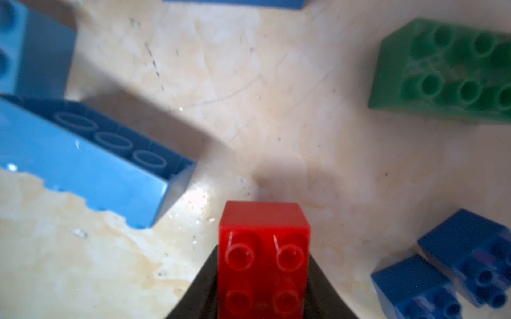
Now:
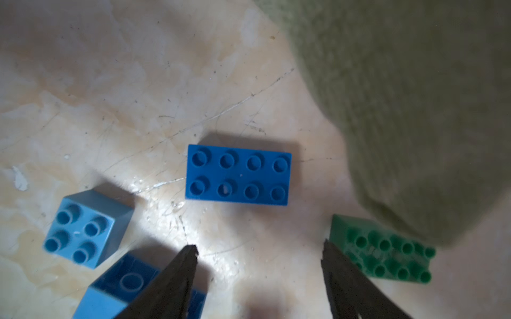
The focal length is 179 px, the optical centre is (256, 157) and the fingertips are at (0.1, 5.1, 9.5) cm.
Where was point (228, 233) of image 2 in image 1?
[222, 71]
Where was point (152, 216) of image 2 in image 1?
[105, 44]
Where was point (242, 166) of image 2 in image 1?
out of view
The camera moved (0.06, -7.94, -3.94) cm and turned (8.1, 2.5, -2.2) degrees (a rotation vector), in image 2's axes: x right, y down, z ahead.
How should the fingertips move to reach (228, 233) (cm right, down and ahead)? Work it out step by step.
In image 1: (222, 71)
Lens distortion: small
With the camera's turn undone = (222, 71) rotated by (-8.1, -2.5, 2.2) degrees = (219, 98)
Disparity in y = 98 − 233 = -135 px
Pixels from centre = 98 − 157 = -59 px
Depth = (focal length × move down − pixels from centre × move ahead) / disparity = (179 × (-7.94) − (-59) × (-3.94)) / (-135) = (-1421.26 − 232.46) / (-135) = -1653.72 / (-135) = 12.2 cm
Right of the camera ≈ -1.9 cm
Down from the camera ≈ 4.9 cm
From the fingertips = (right, down, depth) − fingertips = (-1.9, 4.9, 12.2) − (0.1, 5.1, 9.5) = (-2.0, -0.2, 2.7) cm
If I closed now, would that point be between the fingertips? no
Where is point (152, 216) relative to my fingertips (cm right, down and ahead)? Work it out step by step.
In image 1: (105, 44)
Lens distortion: small
With the camera's turn undone = (105, 44) rotated by (-8.1, -2.5, 2.2) degrees = (108, 68)
Disparity in y = 68 − 216 = -148 px
Pixels from centre = 68 − 157 = -89 px
Depth = (focal length × move down − pixels from centre × move ahead) / disparity = (179 × (-7.94) − (-89) × (-3.94)) / (-148) = (-1421.26 − 350.66) / (-148) = -1771.92 / (-148) = 12.0 cm
Right of the camera ≈ -7.0 cm
Down from the camera ≈ 3.7 cm
From the fingertips = (right, down, depth) − fingertips = (-7.0, 3.7, 12.0) − (0.1, 5.1, 9.5) = (-7.1, -1.4, 2.5) cm
If I closed now, would that point be between the fingertips? no
